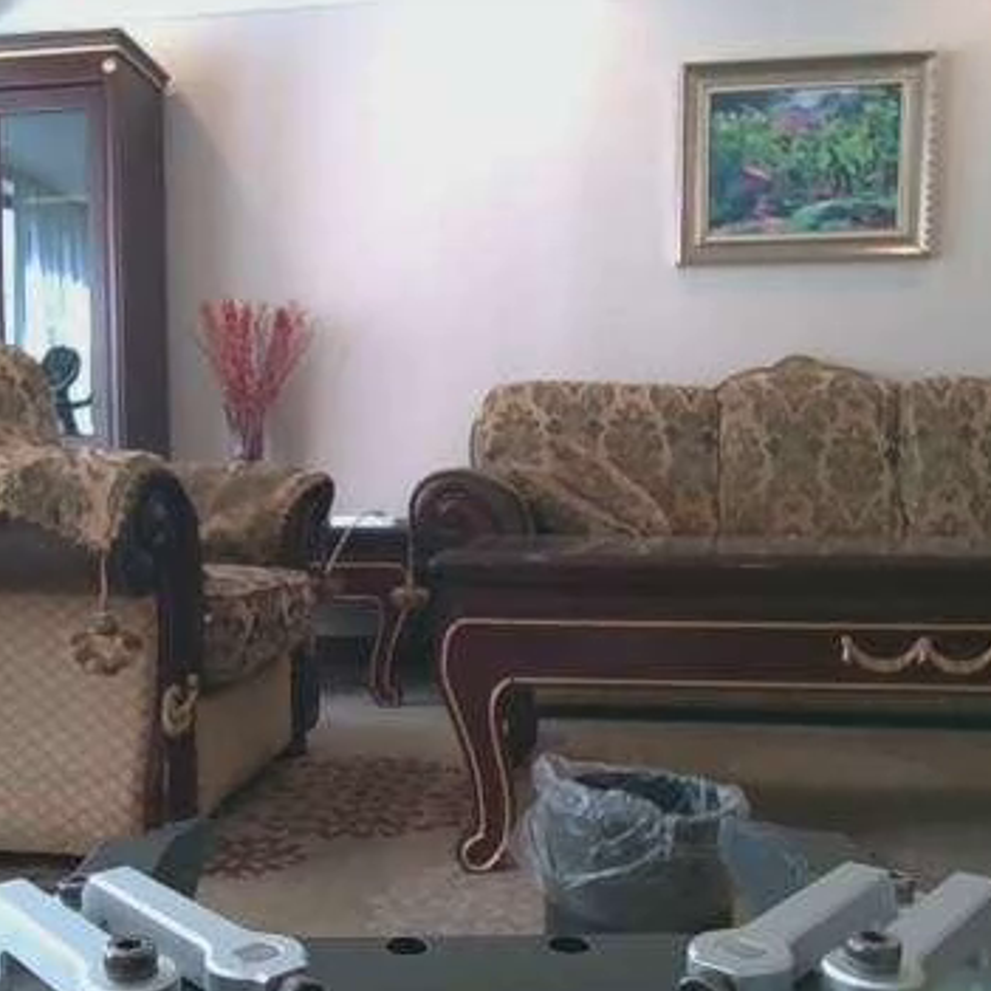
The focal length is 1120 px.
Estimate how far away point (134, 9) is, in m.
3.842
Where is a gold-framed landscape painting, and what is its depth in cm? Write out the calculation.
Position in the image: (811, 153)
Edges: (683, 162), (937, 153)
Apparent size = √((937 - 683)² + (162 - 153)²) = 254 px
Actual size ≈ 78.1 cm
Depth = focal length × actual size / apparent size = 1120 × 78.1 / 254 = 344.4 cm
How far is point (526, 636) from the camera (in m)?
1.712
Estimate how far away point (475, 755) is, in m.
1.744
